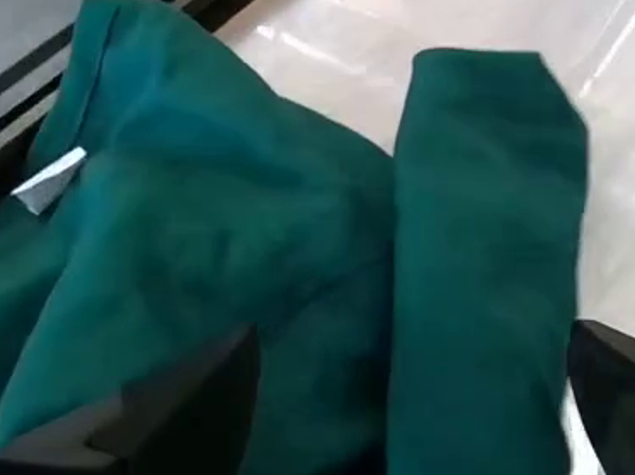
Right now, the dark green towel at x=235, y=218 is 6.0 centimeters from the gripper tips.
